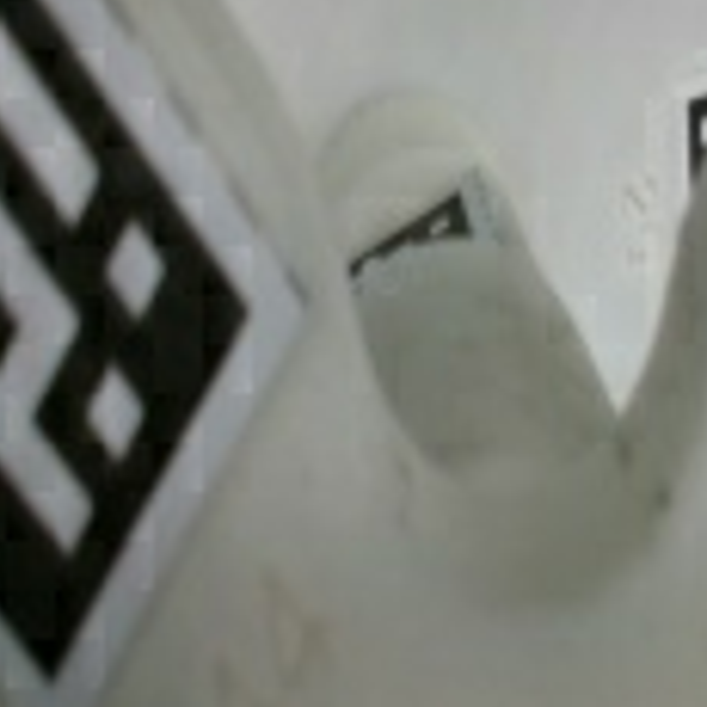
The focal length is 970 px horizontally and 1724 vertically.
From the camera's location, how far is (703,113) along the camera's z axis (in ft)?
0.548

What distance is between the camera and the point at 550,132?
16.8 cm

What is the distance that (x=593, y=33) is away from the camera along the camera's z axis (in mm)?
164

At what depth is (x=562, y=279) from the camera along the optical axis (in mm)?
172

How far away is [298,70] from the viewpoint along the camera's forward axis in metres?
0.165

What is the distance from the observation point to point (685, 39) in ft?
0.540

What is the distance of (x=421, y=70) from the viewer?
6.53 inches

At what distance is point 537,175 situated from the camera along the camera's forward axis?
169 millimetres
